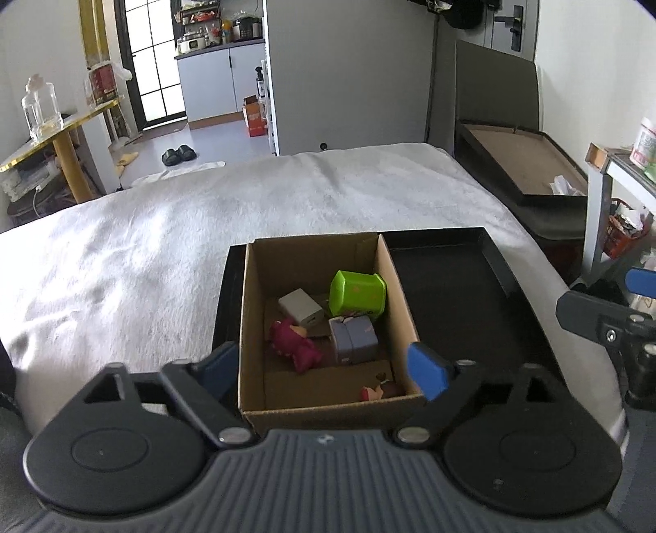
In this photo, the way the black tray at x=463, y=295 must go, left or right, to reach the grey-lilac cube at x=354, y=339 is left.
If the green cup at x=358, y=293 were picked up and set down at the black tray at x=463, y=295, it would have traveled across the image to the right.
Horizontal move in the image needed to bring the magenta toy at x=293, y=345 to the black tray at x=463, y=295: right.
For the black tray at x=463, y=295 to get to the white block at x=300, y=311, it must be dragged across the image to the left.
